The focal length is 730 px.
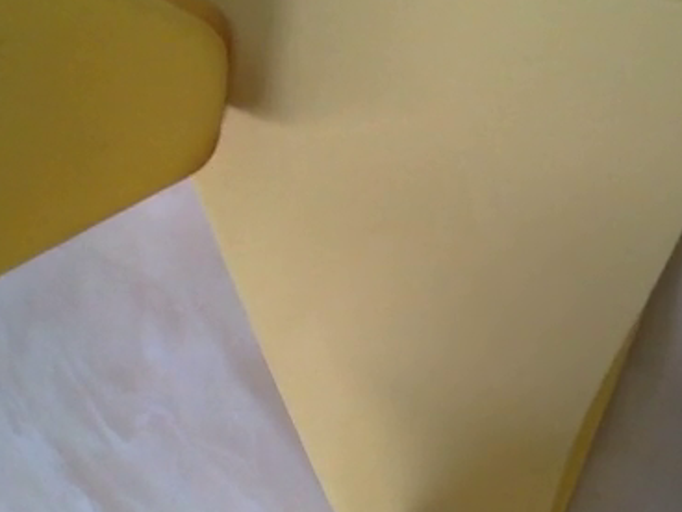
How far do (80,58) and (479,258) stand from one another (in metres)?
0.043

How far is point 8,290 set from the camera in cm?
14.2

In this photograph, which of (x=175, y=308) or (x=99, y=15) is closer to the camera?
(x=99, y=15)

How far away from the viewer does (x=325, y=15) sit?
84 millimetres

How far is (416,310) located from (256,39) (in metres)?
0.038

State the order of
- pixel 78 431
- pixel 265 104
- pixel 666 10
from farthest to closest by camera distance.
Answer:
pixel 78 431, pixel 265 104, pixel 666 10

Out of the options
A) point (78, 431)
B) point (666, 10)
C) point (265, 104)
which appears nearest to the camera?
point (666, 10)

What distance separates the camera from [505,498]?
0.080m

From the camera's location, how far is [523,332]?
75 millimetres

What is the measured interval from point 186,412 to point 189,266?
2.4 cm

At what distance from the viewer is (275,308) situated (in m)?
0.098

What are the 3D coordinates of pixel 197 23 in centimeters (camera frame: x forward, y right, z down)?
(8.1, -1.5, -2.5)

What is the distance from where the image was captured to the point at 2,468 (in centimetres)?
16.0

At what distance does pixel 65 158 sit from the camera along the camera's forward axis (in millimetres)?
71

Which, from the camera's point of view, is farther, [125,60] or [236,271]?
[236,271]

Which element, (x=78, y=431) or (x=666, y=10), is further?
(x=78, y=431)

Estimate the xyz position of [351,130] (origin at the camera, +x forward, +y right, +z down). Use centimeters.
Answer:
(8.5, 0.1, -1.4)

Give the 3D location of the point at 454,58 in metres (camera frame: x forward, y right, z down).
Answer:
(0.075, 0.012, -0.020)

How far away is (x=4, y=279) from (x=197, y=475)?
57 mm

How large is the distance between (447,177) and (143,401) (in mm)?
70

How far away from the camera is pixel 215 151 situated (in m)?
0.099

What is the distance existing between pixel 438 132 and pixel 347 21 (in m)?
0.017

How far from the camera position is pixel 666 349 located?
66 millimetres
